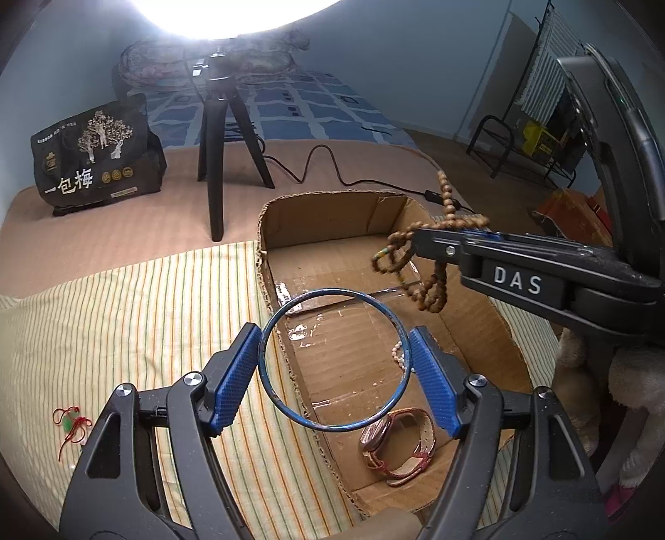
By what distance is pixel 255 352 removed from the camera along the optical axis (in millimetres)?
105

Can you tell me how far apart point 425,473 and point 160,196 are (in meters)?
0.429

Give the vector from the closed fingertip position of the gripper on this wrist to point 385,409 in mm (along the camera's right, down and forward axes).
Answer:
(23, 31, -32)

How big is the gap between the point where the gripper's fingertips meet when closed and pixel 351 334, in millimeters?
93

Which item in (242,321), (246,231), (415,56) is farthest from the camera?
(415,56)

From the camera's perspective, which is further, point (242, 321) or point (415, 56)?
point (415, 56)

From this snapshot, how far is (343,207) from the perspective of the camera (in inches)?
10.14

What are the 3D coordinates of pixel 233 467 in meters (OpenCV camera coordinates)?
(-0.073, 0.150, 0.131)

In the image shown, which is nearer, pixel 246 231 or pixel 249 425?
pixel 249 425

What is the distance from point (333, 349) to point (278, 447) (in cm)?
9.5

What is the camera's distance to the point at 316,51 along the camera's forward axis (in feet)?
3.517

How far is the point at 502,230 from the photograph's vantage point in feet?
3.354

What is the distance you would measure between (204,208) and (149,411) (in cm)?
28.8

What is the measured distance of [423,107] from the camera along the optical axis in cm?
149.8

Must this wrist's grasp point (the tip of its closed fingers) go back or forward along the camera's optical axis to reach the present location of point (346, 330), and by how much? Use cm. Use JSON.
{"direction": "forward", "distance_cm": 8.9}

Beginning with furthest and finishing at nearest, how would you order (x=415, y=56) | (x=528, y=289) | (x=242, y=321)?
(x=415, y=56) → (x=242, y=321) → (x=528, y=289)

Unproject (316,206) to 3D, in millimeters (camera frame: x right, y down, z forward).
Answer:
(-16, -54, 243)

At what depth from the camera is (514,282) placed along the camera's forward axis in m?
0.067

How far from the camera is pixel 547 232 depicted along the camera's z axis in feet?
3.748

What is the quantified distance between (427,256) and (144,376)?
235 mm

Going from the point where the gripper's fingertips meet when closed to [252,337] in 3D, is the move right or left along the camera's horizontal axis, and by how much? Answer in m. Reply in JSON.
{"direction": "left", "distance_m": 0.035}

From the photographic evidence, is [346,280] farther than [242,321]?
Yes

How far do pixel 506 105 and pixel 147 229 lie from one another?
2.447 m

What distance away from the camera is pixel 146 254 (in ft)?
0.754

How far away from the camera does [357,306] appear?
0.776 feet

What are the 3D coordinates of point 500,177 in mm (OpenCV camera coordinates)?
(1201, -609, 1483)

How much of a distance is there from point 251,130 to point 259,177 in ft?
0.312
